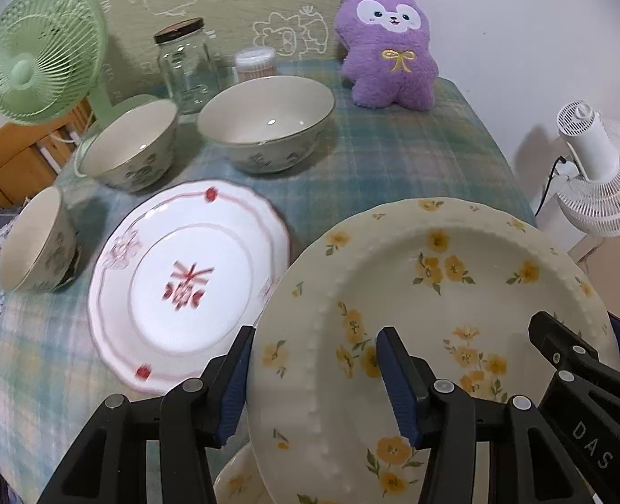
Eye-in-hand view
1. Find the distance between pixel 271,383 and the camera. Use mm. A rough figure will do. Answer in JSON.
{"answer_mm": 93}
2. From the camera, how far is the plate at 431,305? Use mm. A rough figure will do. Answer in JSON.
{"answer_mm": 135}
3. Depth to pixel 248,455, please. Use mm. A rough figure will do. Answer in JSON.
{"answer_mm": 117}
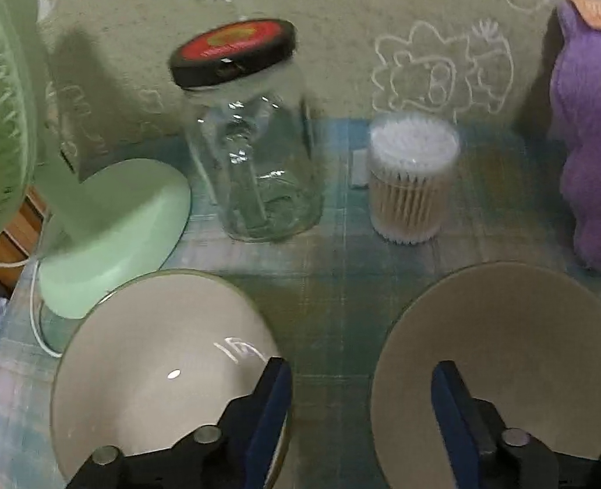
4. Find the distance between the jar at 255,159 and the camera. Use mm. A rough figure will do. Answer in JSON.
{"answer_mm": 185}
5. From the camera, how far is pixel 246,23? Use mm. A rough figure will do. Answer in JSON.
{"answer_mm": 186}
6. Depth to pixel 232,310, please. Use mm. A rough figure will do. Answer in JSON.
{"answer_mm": 153}
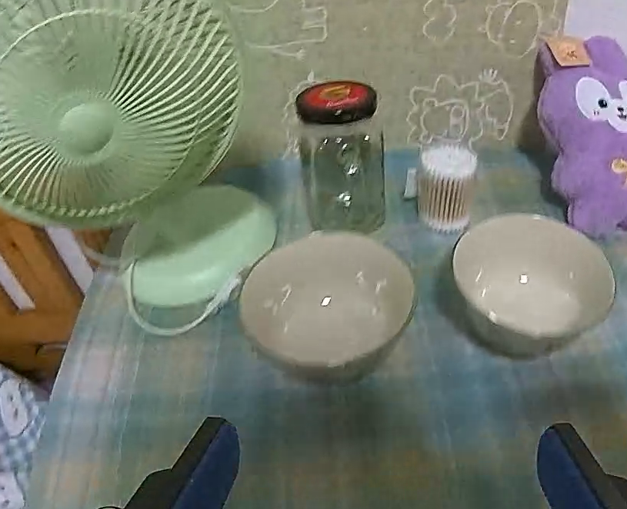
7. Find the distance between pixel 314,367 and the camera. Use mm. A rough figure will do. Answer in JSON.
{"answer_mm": 287}
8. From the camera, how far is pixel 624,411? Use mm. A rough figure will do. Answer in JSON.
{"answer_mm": 288}
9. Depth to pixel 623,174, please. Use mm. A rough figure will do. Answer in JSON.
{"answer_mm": 395}
